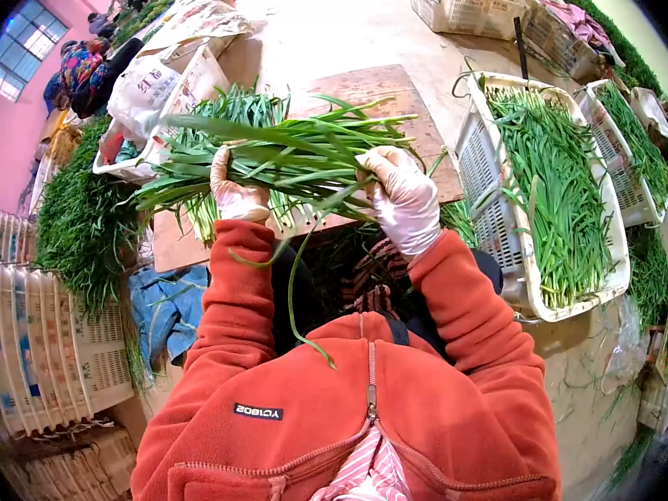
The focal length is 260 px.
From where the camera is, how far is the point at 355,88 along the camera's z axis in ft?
1.881

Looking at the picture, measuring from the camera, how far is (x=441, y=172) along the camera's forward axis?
491 millimetres

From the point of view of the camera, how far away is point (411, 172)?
0.801 ft

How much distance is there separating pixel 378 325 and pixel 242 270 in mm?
223

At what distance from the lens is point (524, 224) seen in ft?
1.450

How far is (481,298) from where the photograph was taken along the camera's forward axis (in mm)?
256

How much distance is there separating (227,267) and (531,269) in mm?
565

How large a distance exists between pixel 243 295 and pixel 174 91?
2.928 feet

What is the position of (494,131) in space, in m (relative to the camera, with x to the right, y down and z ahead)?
(0.386, -0.287, 0.480)

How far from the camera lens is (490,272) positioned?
36.2cm

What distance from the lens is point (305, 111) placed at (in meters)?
0.565

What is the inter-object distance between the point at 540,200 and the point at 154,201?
78.0 centimetres

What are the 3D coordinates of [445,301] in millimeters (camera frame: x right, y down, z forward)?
(126, 57, 266)

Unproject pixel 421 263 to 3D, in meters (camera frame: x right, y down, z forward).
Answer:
(0.093, 0.014, 0.264)

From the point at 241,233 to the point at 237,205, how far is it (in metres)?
0.040

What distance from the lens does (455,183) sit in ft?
1.589

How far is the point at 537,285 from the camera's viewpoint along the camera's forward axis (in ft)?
1.356

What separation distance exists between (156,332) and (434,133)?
1.218 metres
